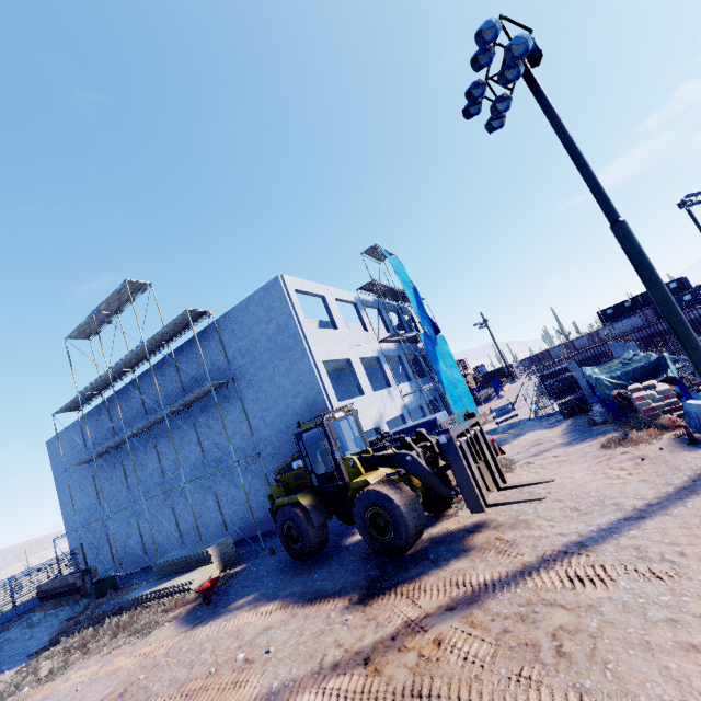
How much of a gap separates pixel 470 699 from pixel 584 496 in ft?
20.4

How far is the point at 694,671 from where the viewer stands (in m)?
3.73

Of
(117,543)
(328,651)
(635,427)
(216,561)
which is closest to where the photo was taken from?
(328,651)

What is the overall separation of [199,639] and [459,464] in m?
8.22

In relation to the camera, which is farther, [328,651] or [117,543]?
[117,543]

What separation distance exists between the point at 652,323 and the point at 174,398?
69.5 meters

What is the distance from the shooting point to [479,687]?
4.63 m

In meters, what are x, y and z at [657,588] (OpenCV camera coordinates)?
(4.42, 3.42, 5.04)

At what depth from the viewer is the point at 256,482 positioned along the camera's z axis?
18.4m

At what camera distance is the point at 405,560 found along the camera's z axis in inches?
359

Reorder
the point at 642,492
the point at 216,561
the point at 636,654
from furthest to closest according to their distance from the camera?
the point at 216,561, the point at 642,492, the point at 636,654

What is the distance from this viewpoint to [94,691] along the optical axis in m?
8.77

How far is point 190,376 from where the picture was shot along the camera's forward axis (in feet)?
68.3

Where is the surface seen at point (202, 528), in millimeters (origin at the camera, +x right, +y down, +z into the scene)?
(-8700, 10434, 20547)

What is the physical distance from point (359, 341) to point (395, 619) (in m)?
16.0

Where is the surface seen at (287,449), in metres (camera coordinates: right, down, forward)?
(-3.13, 4.93, 17.42)

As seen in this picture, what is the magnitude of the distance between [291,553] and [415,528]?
5329 mm

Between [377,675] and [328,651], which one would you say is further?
[328,651]

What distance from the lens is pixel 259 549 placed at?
15570mm

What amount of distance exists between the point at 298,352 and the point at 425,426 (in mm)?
6872

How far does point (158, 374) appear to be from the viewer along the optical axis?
876 inches

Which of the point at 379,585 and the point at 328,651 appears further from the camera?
the point at 379,585

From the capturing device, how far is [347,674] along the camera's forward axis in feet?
19.1
